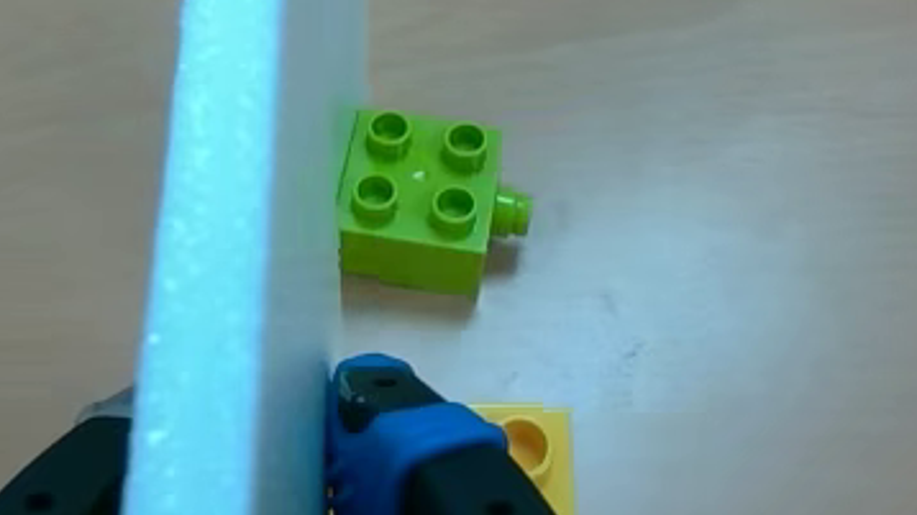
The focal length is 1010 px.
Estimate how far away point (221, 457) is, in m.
0.072
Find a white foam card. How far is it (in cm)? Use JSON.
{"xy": [247, 142], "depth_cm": 8.2}
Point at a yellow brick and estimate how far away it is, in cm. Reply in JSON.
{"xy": [546, 449], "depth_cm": 17.4}
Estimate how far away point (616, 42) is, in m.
0.261
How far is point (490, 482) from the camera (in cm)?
9.6
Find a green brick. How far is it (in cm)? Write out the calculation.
Position in the image: (426, 198)
Edge pixels: (421, 291), (445, 121)
Size in the image = sqrt((445 - 421)**2 + (291 - 121)**2) = 172 px
Real size ~ 3.7 cm
Distance from the camera = focal length * real size / size in the image = 1010 * 3.7 / 172 = 21.7 cm
